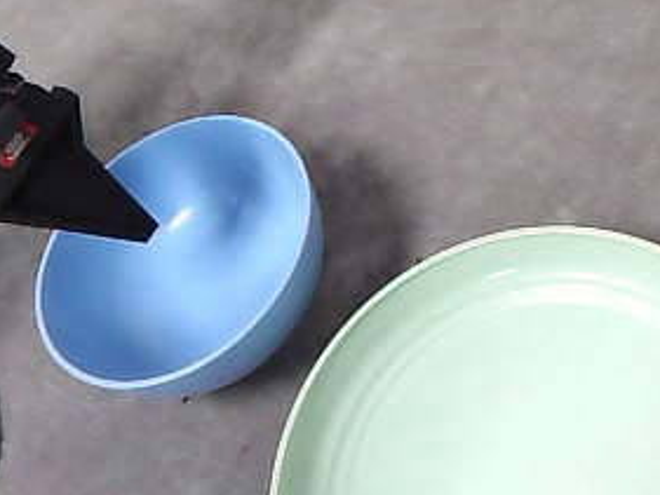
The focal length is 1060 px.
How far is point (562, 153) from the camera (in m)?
0.47
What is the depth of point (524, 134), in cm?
48.9
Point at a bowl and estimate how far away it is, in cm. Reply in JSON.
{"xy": [193, 266], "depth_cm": 50.1}
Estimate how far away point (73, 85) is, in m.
0.64
